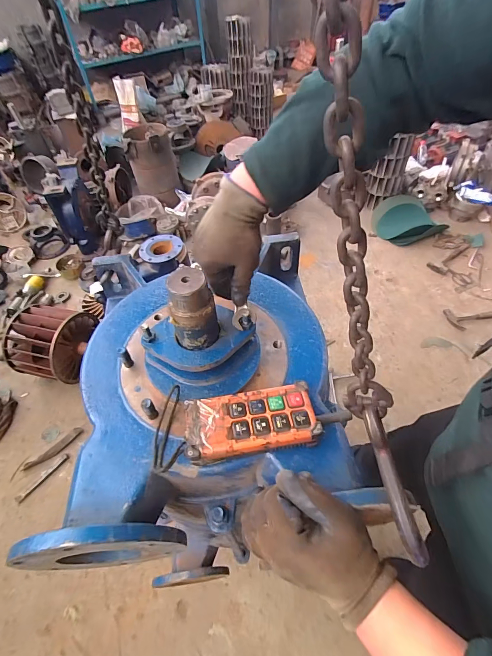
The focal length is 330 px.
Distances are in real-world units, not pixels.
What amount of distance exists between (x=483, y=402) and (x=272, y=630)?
1086 mm

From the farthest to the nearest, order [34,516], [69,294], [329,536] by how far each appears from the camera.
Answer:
[69,294] > [34,516] > [329,536]

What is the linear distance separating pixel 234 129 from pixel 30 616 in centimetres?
291.7

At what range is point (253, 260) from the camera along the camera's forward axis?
0.430 m

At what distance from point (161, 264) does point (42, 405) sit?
2.871ft

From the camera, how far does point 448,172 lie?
2.064 metres

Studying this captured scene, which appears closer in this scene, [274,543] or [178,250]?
[274,543]

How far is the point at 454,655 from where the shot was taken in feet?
0.925

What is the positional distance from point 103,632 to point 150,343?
3.823 ft

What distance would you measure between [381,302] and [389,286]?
11.6 cm

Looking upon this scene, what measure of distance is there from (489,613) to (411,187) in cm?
234.7

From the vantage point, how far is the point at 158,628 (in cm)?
107.2

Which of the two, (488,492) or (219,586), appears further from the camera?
(219,586)

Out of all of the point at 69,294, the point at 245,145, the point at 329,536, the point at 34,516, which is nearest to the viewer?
the point at 329,536

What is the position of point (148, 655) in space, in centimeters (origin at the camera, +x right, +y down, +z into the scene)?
(-29.6, 97.9, 102.6)

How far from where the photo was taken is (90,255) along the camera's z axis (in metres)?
2.153

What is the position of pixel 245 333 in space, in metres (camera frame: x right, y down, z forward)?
(-0.002, 0.005, 0.466)

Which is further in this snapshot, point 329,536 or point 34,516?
point 34,516

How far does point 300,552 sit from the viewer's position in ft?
0.997

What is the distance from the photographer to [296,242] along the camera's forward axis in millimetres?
686

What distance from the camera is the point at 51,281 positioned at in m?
1.977

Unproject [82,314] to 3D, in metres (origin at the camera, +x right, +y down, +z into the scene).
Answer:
(-0.758, -0.066, 1.485)

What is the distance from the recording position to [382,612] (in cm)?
30.2
